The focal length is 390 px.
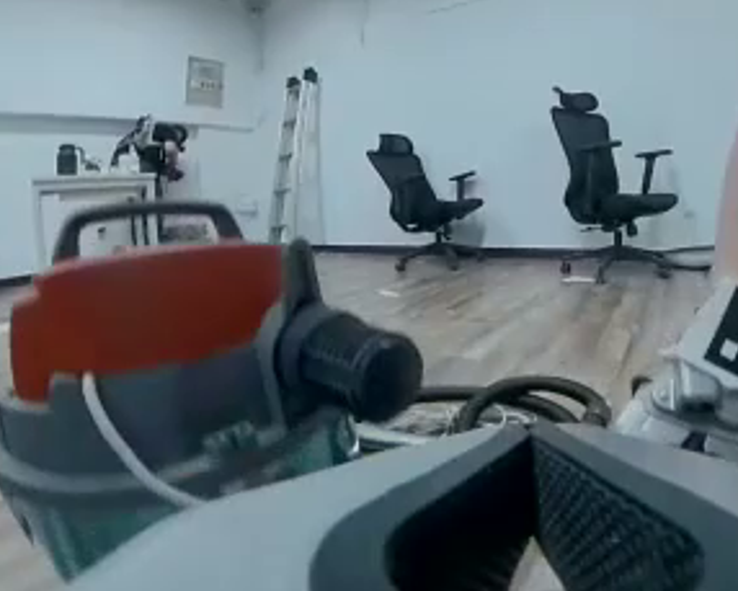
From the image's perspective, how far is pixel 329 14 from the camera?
12.057 feet

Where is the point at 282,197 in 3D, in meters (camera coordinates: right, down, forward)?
(-0.935, -1.004, 4.214)

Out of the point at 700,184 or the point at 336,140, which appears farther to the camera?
the point at 336,140

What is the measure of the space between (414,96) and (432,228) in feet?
4.176

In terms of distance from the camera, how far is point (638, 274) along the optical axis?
181.3 cm

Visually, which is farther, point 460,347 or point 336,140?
point 336,140

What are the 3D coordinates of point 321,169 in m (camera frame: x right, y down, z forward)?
(-0.542, -1.306, 4.132)

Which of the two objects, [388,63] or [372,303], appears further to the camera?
[388,63]

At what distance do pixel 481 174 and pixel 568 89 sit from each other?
94.5 centimetres

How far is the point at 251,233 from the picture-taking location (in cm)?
500.1

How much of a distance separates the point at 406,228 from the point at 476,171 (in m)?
0.722

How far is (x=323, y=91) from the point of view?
3.899 meters

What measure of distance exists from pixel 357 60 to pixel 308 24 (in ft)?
3.278

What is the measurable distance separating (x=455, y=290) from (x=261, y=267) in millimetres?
1821

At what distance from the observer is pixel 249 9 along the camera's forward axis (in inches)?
170.42

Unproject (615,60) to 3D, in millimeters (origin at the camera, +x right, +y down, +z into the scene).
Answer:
(1551, -1598, 1949)

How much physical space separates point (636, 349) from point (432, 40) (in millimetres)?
3066

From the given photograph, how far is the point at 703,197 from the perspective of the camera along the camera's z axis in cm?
178.2

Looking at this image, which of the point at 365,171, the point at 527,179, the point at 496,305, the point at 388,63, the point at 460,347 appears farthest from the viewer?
the point at 365,171

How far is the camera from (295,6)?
4.013 meters

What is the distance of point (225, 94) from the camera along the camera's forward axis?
445.7 centimetres

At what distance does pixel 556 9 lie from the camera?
2136 millimetres

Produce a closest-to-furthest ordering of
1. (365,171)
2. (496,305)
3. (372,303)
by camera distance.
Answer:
(496,305), (372,303), (365,171)
